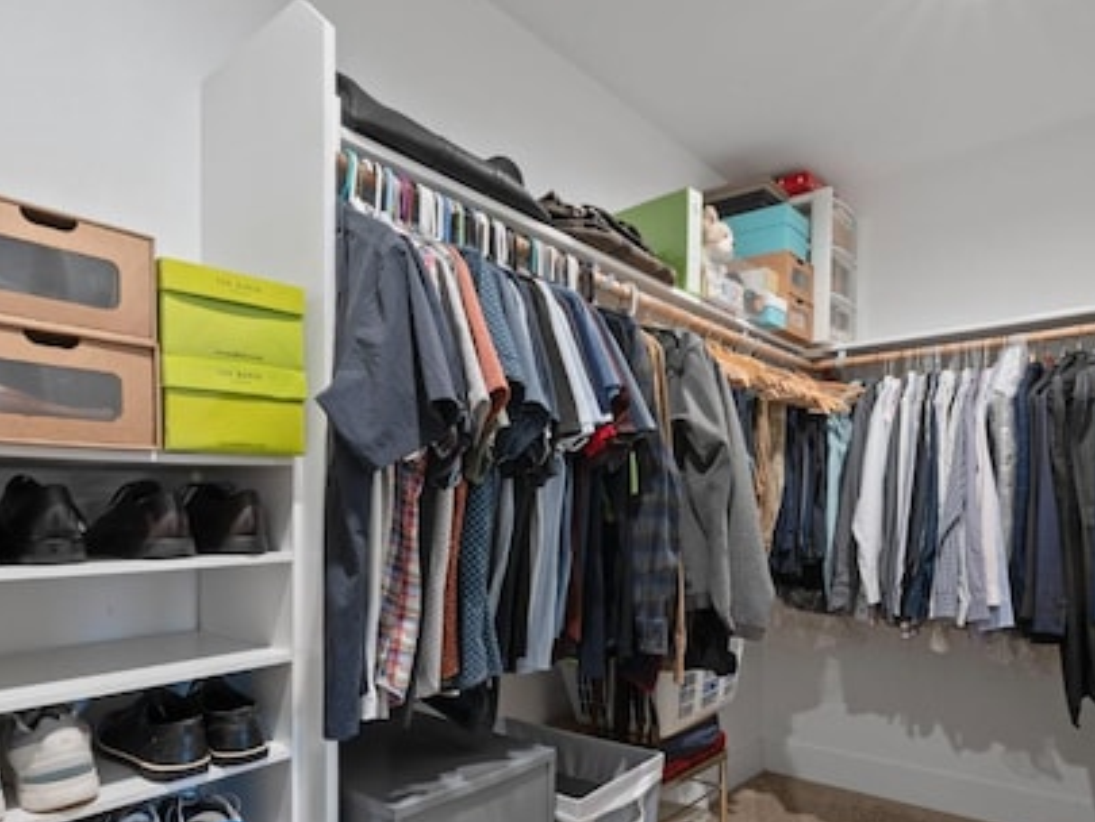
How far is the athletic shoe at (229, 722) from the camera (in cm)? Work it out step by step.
Opposite edges: (215, 678), (245, 764)
True size across the line of sight ~ 14.2 cm
Size in pixels = sqrt((245 - 215)**2 + (764 - 678)**2) = 91 px
Focal length ~ 750 px
Depth = focal length * true size / size in pixels = 750 * 14.2 / 91 = 117.0 cm
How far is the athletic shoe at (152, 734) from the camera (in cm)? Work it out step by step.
Opposite edges: (93, 735), (207, 736)
True size across the line of sight ~ 17.2 cm
Size in pixels = sqrt((207 - 93)**2 + (736 - 735)**2) = 114 px
Depth = focal length * true size / size in pixels = 750 * 17.2 / 114 = 113.2 cm
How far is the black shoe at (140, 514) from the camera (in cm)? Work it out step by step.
Opposite edges: (86, 539), (193, 539)
True size across the line of sight ~ 15.8 cm
Size in pixels = 193 - 86 = 107 px
Depth = focal length * true size / size in pixels = 750 * 15.8 / 107 = 110.7 cm
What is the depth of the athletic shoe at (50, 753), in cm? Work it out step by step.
Opposite edges: (40, 708), (62, 811)
True size across the line of sight ~ 14.1 cm
Size in pixels = sqrt((62 - 40)**2 + (811 - 708)**2) = 105 px
Depth = focal length * true size / size in pixels = 750 * 14.1 / 105 = 100.7 cm
